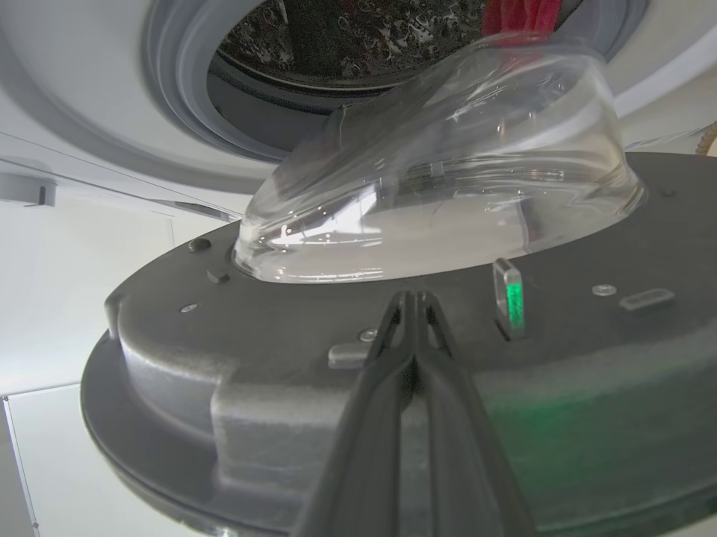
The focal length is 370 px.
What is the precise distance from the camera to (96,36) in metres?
0.187

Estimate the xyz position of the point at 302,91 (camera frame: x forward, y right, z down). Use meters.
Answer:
(0.354, -0.050, -0.161)

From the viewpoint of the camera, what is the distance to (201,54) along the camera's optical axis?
0.660 feet

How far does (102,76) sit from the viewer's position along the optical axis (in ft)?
0.706

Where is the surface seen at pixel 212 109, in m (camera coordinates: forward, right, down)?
(0.263, -0.096, -0.105)

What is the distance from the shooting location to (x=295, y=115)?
1.146 ft

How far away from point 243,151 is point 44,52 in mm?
142

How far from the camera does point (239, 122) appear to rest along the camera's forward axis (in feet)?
0.964

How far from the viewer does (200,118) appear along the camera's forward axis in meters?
0.267

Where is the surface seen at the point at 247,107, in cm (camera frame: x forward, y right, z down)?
(30.4, -8.5, -12.5)

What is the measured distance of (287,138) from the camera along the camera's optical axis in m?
0.340

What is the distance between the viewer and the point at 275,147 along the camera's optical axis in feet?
1.079

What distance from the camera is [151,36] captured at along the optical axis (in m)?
0.190
